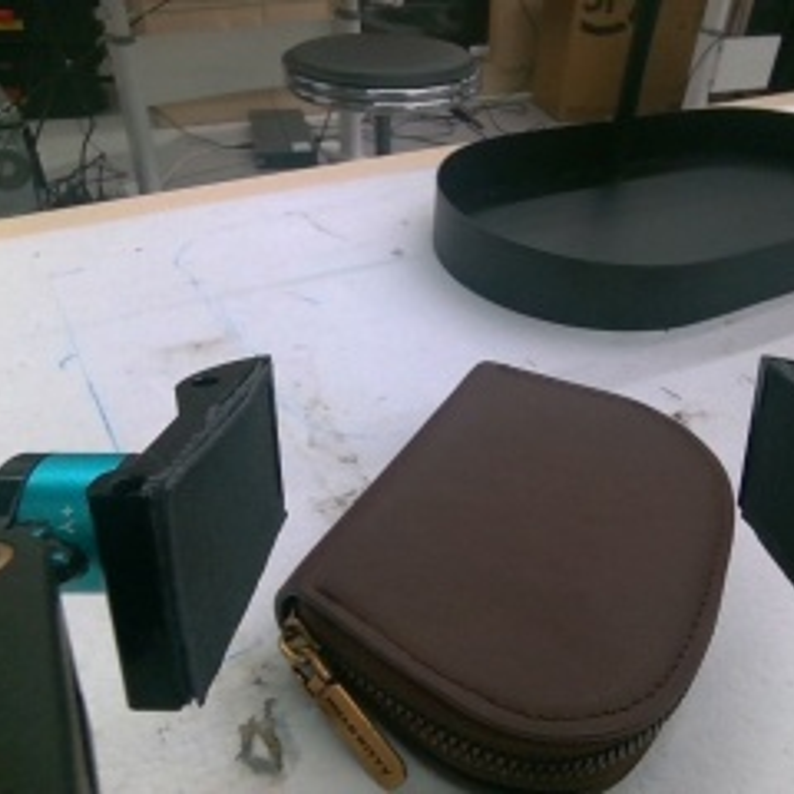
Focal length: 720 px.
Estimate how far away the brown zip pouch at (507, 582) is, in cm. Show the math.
True size ≈ 8.3 cm
Endpoints: (385, 473), (664, 721)
Apparent size = √((664 − 385)² + (721 − 473)²) = 373 px
Distance = focal length × true size / apparent size = 720 × 8.3 / 373 = 16.0 cm
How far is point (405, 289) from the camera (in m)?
0.313
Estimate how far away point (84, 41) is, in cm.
219.6
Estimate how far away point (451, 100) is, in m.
1.124
